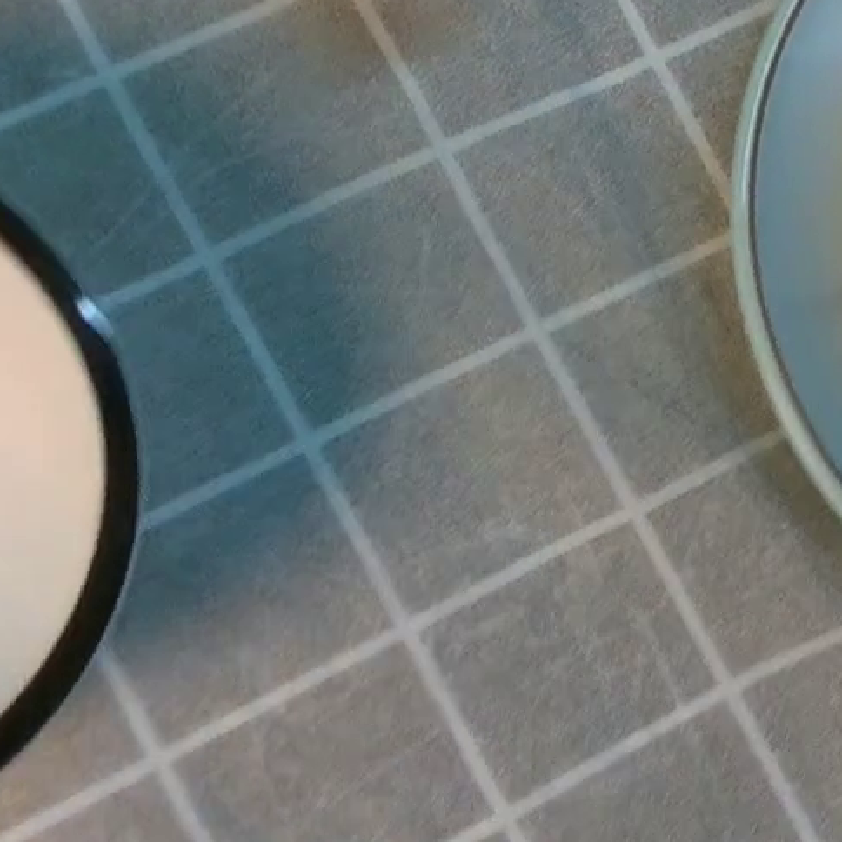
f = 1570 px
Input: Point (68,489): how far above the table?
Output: Approx. 45 millimeters.
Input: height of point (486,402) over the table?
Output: Approx. 0 millimeters.
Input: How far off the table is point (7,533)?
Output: Approx. 33 millimeters.
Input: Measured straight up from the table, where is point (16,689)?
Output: Approx. 49 millimeters.
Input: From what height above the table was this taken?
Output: Approx. 292 millimeters.
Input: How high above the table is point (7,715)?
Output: Approx. 50 millimeters.
